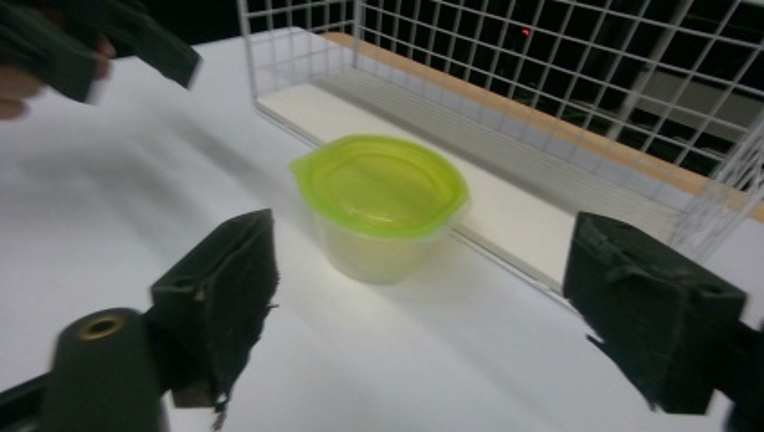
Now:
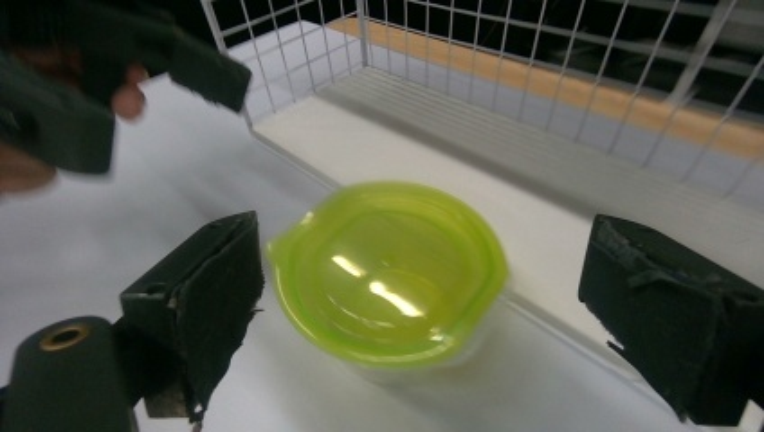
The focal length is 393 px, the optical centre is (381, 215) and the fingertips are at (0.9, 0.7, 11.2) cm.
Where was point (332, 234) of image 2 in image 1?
[339, 163]
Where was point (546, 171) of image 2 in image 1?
[497, 157]
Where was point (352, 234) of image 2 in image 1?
[354, 166]
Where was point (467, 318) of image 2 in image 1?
[436, 218]
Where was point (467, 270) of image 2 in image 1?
[437, 195]
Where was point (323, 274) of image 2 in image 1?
[332, 185]
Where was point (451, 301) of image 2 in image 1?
[425, 212]
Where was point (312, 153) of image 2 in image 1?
[310, 123]
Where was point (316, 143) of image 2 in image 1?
[313, 116]
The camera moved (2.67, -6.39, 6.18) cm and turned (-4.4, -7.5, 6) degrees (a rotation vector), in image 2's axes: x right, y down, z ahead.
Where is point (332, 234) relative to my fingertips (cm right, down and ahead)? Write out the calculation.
Match in image 1: (339, 163)
Lens distortion: small
Without the rotation = (339, 163) rotated by (4.4, 7.5, -6) degrees = (384, 134)
Parallax in y = 134 − 234 = -100 px
Pixels from centre = 134 − 215 = -81 px
Depth = (focal length × move down − pixels from centre × move ahead) ÷ parallax = (393 × (-6.39) − (-81) × 6.18) ÷ (-100) = (-2511.27 − (-500.58)) ÷ (-100) = -2010.69 ÷ (-100) = 20.1 cm
Right of the camera = (x − centre x) × depth ÷ focal length = (332 − 381) × 20.1 ÷ 393 = -2.5 cm
Down from the camera = (y − centre y) × depth ÷ focal length = (234 − 215) × 20.1 ÷ 393 = 1.0 cm
From the fingertips = (right, down, depth) − fingertips = (-2.5, 1.0, 20.1) − (0.9, 0.7, 11.2) = (-3.4, 0.3, 8.9) cm
Between the fingers? no
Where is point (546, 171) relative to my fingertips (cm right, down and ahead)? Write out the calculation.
Match in image 1: (497, 157)
Lens distortion: small
Without the rotation = (497, 157) rotated by (4.4, 7.5, -6) degrees = (549, 107)
Parallax in y = 107 − 171 = -64 px
Pixels from centre = 107 − 215 = -108 px
Depth = (focal length × move down − pixels from centre × move ahead) ÷ parallax = (393 × (-6.39) − (-108) × 6.18) ÷ (-64) = (-2511.27 − (-667.44)) ÷ (-64) = -1843.83 ÷ (-64) = 28.8 cm
Right of the camera = (x − centre x) × depth ÷ focal length = (546 − 381) × 28.8 ÷ 393 = 12.1 cm
Down from the camera = (y − centre y) × depth ÷ focal length = (171 − 215) × 28.8 ÷ 393 = -3.2 cm
From the fingertips = (right, down, depth) − fingertips = (12.1, -3.2, 28.8) − (0.9, 0.7, 11.2) = (11.2, -3.9, 17.6) cm
Between the fingers? no
